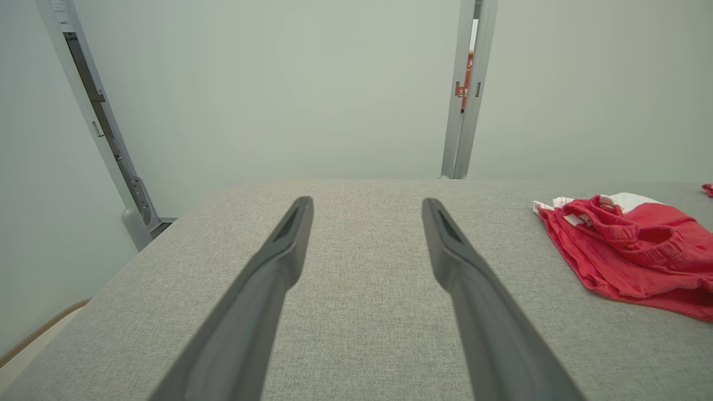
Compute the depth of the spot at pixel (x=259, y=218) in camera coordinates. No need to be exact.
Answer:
approx. 395 mm
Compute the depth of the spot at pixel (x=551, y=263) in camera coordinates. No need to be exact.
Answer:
approx. 285 mm
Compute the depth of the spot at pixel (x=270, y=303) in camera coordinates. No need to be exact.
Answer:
approx. 69 mm
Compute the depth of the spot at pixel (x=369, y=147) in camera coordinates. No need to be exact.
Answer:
approx. 777 mm
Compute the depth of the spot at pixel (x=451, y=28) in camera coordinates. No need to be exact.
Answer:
approx. 625 mm
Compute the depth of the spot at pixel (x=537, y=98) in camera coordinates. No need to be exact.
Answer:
approx. 680 mm
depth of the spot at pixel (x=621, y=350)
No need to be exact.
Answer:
approx. 206 mm
